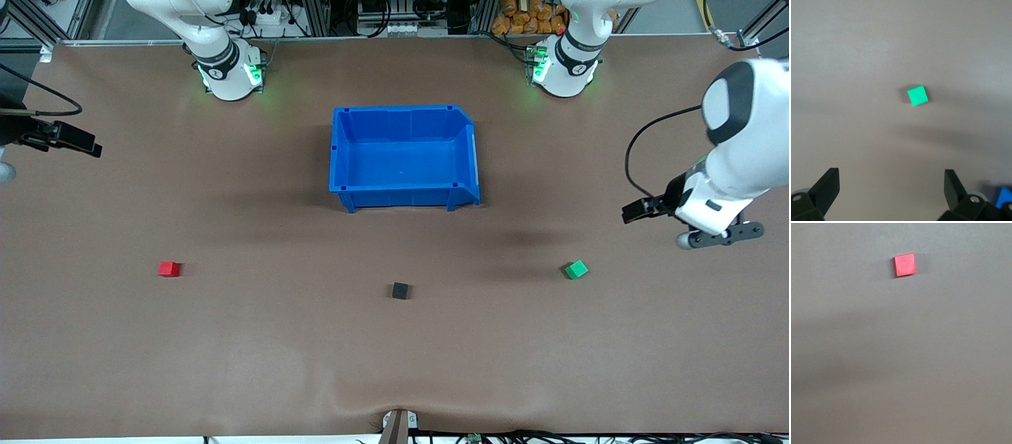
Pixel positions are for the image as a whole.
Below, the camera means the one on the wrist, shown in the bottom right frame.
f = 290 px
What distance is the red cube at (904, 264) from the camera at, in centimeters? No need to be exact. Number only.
52

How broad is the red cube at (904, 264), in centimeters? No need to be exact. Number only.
4

